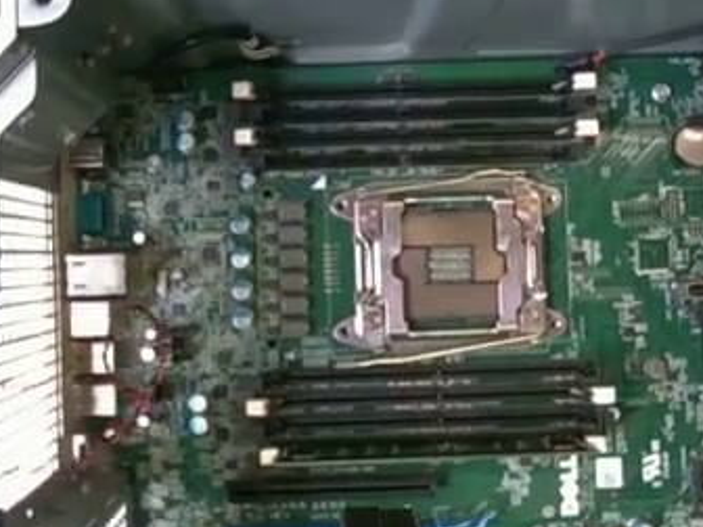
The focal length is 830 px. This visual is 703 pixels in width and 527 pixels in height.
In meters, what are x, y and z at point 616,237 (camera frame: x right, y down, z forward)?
(0.118, -0.012, 0.372)

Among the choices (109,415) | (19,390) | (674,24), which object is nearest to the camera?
(19,390)

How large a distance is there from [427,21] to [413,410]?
16.7 centimetres

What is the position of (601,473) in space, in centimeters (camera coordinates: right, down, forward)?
(11.0, 9.3, 37.2)

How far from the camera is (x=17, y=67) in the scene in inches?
8.97

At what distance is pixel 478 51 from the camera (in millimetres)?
356

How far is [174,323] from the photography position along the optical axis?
36.5 cm

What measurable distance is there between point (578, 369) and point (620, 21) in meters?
0.148

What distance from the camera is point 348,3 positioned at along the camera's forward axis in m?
0.268

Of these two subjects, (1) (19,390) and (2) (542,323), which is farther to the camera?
(2) (542,323)

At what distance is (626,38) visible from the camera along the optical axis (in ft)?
1.106

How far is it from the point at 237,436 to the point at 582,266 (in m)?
0.171

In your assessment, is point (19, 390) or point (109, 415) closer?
point (19, 390)

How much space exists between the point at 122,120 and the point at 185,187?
0.136 ft

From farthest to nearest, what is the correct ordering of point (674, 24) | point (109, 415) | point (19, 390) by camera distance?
point (109, 415) → point (674, 24) → point (19, 390)

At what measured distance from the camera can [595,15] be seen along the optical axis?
30.5 centimetres

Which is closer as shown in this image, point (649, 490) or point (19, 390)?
point (19, 390)

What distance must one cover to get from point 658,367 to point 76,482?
254 mm

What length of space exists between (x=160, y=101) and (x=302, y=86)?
6.4 cm

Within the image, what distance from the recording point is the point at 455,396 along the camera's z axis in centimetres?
36.7

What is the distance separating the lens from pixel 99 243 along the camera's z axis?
35.8cm

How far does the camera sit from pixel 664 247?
37.3 cm

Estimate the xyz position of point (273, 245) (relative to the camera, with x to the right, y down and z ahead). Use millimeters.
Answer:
(-35, -8, 366)
